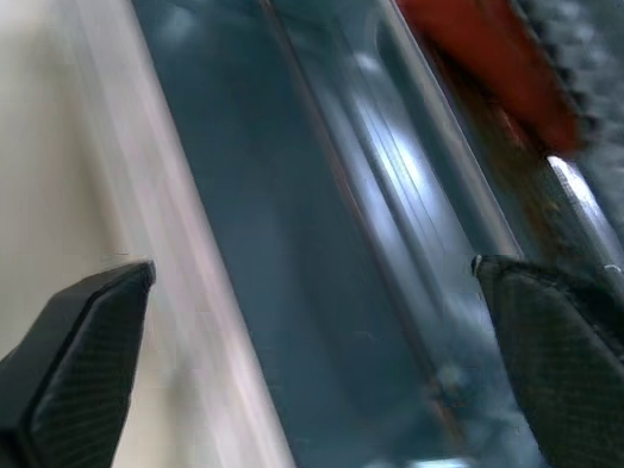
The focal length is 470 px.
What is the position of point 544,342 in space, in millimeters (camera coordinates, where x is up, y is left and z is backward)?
(-18, -38, -78)

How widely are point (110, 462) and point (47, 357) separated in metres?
0.03

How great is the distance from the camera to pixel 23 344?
2.51 inches

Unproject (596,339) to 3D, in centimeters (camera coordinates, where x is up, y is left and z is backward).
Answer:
(-1.5, -4.1, -6.9)

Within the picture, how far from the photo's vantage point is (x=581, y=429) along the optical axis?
0.231 ft

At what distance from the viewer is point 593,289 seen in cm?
7.9

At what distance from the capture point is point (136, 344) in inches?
3.53

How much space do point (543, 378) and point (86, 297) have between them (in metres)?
0.08

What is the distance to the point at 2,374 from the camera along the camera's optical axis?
59mm

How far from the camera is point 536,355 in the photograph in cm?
8.1

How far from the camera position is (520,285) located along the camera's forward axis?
0.09 metres

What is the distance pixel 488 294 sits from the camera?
101 millimetres

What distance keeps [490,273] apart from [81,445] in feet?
0.27

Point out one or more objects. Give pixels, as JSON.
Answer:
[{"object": "red sausage", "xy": [481, 45]}]
